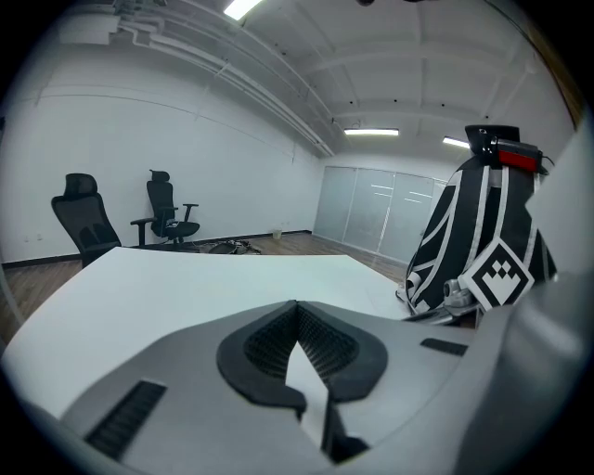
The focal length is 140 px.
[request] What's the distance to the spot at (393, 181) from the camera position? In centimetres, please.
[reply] 311.1
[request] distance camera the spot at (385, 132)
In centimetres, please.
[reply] 218.4
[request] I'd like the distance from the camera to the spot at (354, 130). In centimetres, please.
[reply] 245.6
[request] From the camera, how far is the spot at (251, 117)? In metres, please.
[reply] 2.080
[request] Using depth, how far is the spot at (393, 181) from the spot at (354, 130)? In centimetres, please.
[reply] 168.9
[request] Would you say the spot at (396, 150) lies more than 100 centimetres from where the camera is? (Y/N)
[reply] Y.
